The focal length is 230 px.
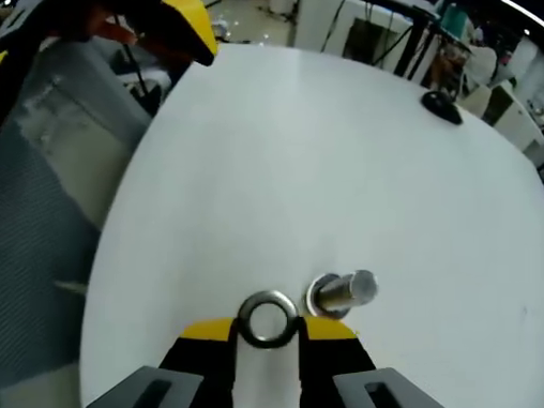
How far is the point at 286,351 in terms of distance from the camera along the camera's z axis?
0.451 ft

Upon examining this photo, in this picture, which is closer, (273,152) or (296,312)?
(296,312)

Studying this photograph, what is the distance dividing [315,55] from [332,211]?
331mm

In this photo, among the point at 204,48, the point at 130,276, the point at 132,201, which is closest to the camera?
the point at 204,48

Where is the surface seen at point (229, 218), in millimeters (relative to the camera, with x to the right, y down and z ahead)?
(-35, 12, 184)

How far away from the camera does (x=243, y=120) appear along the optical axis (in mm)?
243

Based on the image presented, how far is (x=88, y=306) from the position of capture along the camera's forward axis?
0.13 m

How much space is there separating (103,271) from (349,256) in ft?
0.70

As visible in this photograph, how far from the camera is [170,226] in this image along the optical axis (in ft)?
0.58

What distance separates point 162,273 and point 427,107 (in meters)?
0.47

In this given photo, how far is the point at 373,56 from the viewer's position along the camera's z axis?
59.94 inches

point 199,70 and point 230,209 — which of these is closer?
point 230,209

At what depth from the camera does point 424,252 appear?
7.30 inches

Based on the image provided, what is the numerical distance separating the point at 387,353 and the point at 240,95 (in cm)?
32.1

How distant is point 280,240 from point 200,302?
3.09 inches

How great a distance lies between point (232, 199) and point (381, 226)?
0.14 meters

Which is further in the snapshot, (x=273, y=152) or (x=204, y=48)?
(x=273, y=152)

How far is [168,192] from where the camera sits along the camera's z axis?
0.628ft

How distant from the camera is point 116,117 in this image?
0.20 m

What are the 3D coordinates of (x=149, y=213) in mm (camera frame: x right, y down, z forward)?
(-108, 7, 180)

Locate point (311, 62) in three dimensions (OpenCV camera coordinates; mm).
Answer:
(70, -247, 336)

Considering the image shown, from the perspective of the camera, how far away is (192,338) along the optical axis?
7.4 cm

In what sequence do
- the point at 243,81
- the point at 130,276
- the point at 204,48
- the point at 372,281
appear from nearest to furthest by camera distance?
the point at 204,48
the point at 372,281
the point at 130,276
the point at 243,81
